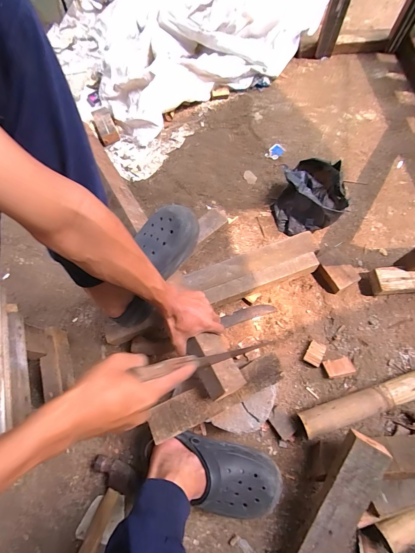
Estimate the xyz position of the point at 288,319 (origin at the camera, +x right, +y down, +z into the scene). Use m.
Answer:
(0.207, 0.110, 0.697)

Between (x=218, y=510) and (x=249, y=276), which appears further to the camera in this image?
(x=249, y=276)

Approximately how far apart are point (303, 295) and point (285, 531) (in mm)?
489

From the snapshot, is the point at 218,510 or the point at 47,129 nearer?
the point at 47,129

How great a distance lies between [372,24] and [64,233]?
150.3 centimetres

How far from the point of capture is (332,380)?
0.621 m

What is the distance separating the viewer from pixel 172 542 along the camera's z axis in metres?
0.381

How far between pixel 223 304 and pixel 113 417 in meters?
0.433

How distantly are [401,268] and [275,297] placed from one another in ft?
0.990

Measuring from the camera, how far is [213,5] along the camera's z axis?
1025 mm

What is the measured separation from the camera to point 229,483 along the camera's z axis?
0.495 m

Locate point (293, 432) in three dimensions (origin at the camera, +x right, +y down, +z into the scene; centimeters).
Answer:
(17.7, 32.3, 56.8)

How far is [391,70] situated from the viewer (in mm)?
972

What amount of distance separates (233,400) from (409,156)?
0.881 m

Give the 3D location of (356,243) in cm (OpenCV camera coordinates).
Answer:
(39.9, -8.7, 73.5)

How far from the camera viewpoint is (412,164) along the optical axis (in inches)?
32.25

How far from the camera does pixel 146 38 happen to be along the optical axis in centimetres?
100.3

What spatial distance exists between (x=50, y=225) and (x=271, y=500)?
572 millimetres

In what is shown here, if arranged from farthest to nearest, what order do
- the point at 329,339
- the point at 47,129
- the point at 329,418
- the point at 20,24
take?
1. the point at 329,339
2. the point at 329,418
3. the point at 47,129
4. the point at 20,24

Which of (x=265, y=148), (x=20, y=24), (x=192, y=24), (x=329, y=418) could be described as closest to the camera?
(x=20, y=24)

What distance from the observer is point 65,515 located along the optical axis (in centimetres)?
56.0

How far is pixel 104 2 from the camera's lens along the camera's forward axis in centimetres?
111.6

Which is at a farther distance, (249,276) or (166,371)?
(249,276)
